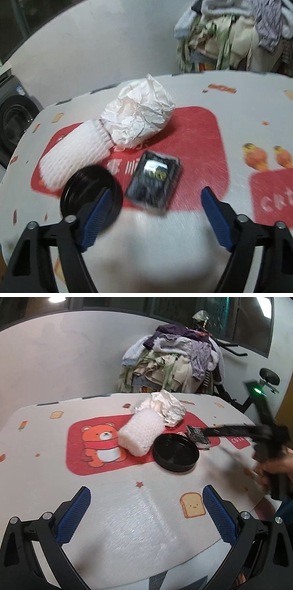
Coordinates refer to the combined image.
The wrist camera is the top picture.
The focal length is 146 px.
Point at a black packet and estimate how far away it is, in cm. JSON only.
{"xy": [154, 180], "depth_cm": 15.6}
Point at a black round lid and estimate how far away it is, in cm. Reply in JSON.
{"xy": [85, 187], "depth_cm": 18.5}
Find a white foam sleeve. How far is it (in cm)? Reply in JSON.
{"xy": [73, 154], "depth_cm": 18.9}
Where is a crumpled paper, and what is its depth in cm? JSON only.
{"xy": [137, 116], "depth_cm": 21.4}
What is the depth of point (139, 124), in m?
0.21
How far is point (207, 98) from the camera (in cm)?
25.3
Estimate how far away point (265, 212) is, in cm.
11.6
